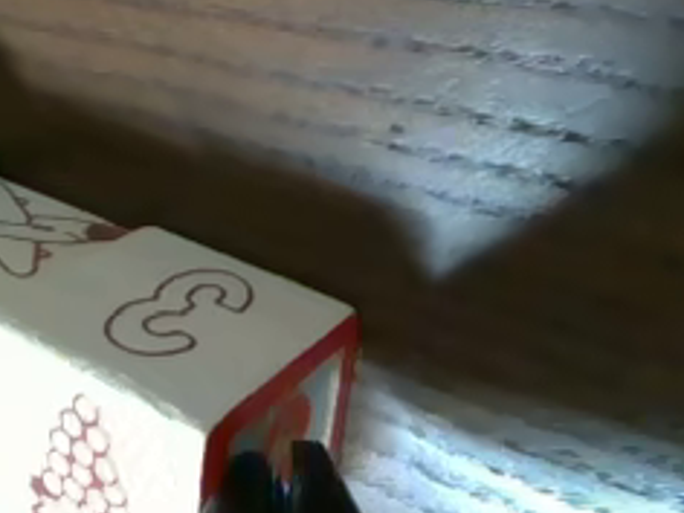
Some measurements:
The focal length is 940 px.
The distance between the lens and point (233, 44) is 10.4 centimeters.
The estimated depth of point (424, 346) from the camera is 10.5 centimeters.
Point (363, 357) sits 11.0 centimeters from the camera.
